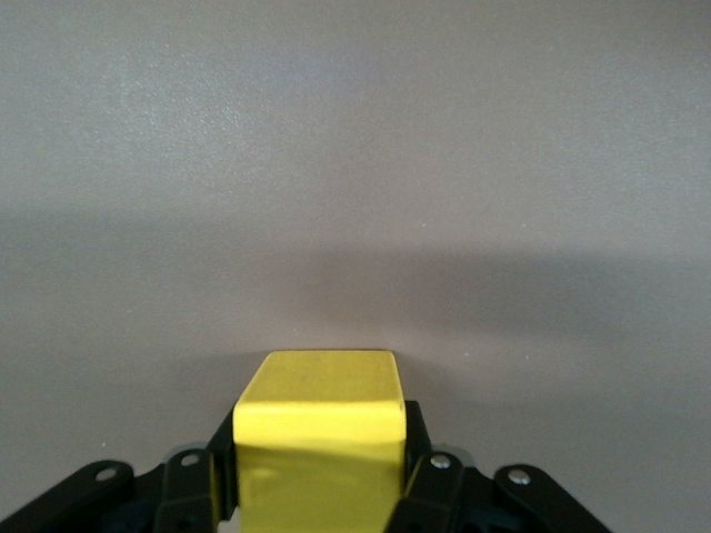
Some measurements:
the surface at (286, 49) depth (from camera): 15 centimetres
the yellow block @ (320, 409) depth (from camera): 12 centimetres
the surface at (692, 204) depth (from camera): 16 centimetres
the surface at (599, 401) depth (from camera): 17 centimetres
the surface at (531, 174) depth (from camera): 16 centimetres
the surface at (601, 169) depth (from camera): 16 centimetres
